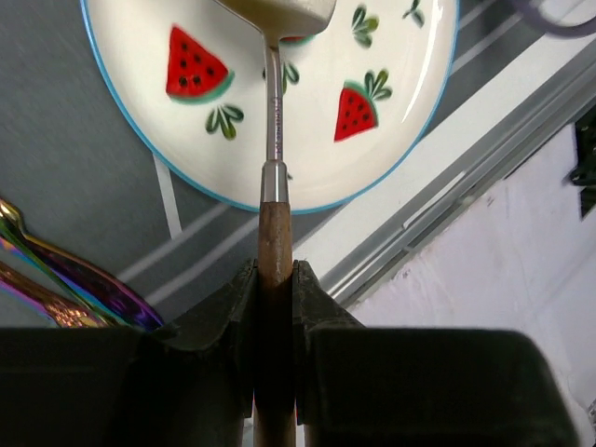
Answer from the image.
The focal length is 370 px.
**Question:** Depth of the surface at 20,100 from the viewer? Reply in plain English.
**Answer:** The depth is 6.3in.

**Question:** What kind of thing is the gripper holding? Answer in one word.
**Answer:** Utensil

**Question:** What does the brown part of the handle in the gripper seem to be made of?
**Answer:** It seems to be made of wood.

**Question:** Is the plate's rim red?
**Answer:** No, the plate's rim is blue.

